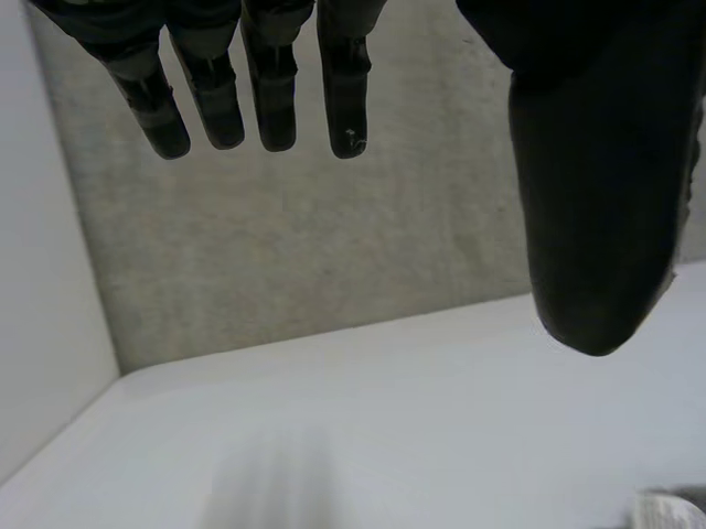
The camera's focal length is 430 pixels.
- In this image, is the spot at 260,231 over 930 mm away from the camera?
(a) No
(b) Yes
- a
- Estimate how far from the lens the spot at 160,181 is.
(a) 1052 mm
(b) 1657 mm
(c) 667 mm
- c
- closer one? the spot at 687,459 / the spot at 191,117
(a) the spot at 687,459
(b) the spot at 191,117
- a
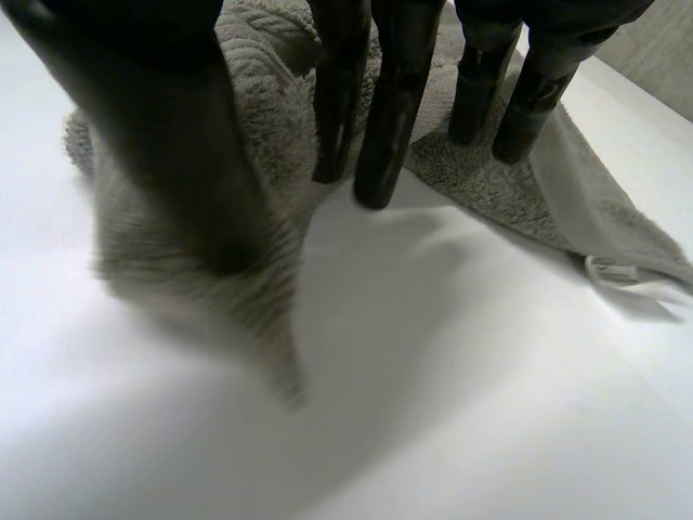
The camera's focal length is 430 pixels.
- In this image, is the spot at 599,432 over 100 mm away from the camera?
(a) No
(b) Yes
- b
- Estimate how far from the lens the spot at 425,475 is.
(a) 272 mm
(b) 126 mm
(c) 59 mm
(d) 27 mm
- b
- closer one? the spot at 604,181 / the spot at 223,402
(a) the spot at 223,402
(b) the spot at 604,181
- a
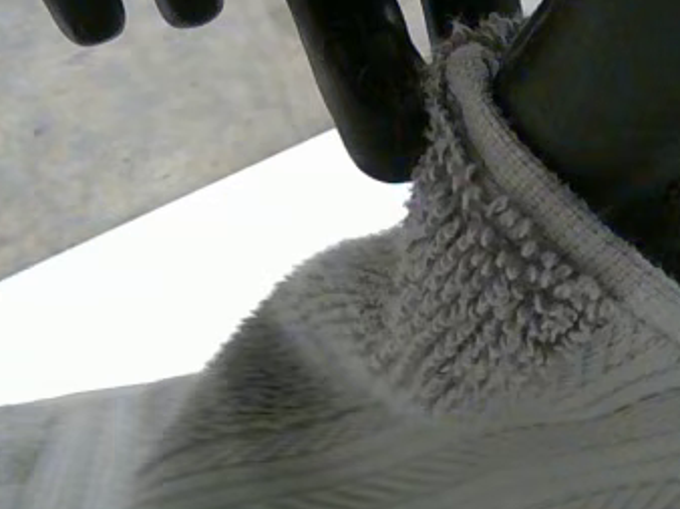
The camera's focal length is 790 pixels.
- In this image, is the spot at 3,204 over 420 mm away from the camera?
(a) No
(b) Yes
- b
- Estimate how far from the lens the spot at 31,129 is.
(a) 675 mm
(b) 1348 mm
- a
